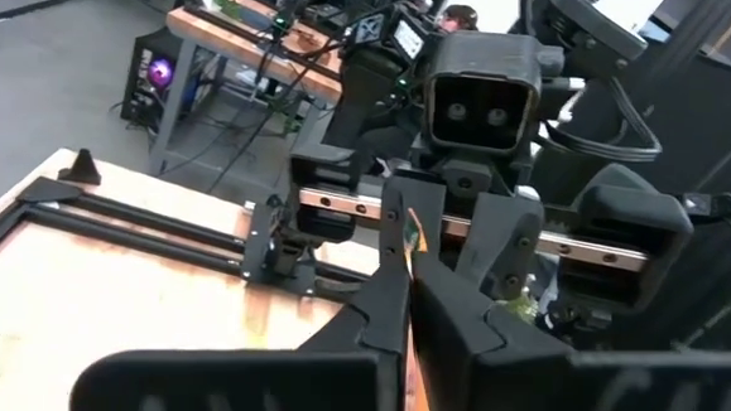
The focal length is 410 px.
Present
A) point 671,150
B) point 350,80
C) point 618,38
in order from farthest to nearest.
point 671,150
point 350,80
point 618,38

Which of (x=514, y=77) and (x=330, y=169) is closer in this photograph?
(x=514, y=77)

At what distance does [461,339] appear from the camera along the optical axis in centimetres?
6.3

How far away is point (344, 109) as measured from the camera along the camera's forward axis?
575 millimetres

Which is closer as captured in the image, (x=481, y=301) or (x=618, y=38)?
(x=481, y=301)

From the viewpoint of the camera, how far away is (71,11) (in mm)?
3193

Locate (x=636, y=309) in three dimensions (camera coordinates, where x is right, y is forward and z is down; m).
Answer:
(0.133, 0.196, 0.051)

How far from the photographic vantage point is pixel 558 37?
0.222 meters

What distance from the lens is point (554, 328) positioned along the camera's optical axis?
873mm

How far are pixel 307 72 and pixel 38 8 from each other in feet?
8.552

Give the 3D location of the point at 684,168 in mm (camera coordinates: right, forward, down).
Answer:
(1693, 2105, -197)

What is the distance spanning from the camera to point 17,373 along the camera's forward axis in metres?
0.431

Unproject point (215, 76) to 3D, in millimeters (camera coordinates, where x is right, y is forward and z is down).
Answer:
(-1023, 2786, -882)

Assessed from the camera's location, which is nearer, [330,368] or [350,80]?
[330,368]

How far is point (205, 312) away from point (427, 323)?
22.96 inches

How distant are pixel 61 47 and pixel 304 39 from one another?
182.3 cm

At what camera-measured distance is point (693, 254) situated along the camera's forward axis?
1958 millimetres

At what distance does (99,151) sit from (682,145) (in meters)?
3.039

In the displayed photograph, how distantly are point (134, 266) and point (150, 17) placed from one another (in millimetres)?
4136

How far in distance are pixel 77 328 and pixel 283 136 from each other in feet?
8.017

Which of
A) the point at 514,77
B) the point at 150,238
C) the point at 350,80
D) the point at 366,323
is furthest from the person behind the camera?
the point at 150,238

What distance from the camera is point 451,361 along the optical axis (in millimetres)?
69

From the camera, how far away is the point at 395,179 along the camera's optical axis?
7.74 inches
